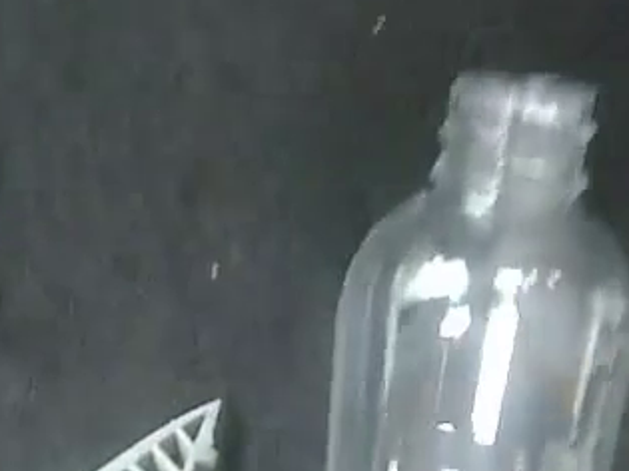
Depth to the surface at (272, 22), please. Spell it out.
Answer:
Fourteen centimetres.
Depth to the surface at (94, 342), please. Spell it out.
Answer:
Sixteen centimetres.
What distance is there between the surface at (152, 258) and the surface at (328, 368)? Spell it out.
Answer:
Four centimetres.
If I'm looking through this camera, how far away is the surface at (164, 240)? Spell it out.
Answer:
Fifteen centimetres.
